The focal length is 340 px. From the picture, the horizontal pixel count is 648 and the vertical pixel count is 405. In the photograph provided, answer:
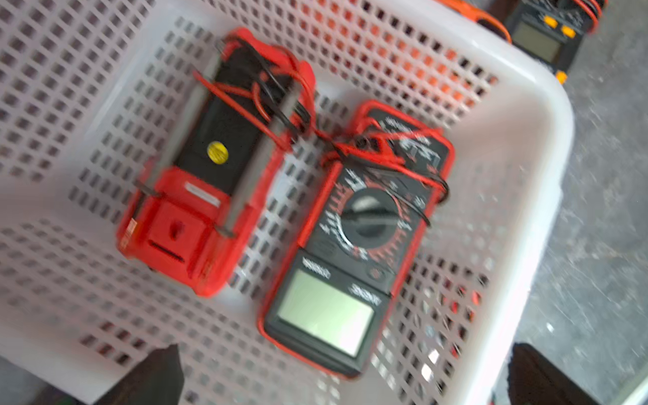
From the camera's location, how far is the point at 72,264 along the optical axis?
241mm

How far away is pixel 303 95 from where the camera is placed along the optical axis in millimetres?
234

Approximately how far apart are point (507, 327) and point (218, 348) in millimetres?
178

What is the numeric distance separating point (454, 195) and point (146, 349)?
225mm

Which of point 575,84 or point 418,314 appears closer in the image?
point 418,314

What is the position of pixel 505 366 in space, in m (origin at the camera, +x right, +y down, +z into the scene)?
(0.153, 0.128, 0.290)

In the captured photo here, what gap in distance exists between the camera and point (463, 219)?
23.9 cm

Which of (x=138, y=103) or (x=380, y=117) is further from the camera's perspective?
(x=138, y=103)

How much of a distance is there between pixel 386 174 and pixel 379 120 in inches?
1.53

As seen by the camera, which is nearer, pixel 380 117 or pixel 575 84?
pixel 380 117

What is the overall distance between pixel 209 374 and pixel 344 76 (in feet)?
0.730

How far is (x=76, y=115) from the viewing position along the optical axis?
0.276 metres

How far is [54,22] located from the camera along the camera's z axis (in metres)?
0.229

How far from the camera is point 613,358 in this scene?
30.1 cm

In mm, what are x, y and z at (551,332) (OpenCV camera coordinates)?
(202, 106, 300)

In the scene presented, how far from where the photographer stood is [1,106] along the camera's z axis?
22.7 centimetres

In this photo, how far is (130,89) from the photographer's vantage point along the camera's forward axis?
29.0cm

